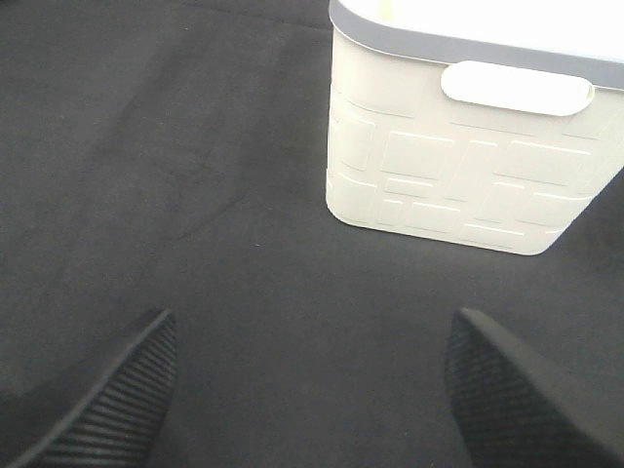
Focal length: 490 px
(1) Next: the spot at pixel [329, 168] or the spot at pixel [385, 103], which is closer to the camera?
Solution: the spot at pixel [385, 103]
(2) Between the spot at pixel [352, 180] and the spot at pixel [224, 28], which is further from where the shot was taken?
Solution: the spot at pixel [224, 28]
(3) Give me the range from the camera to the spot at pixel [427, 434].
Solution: approx. 33.4 centimeters
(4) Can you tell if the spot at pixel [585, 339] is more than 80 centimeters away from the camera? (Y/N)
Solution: N
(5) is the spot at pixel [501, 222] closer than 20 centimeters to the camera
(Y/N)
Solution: N
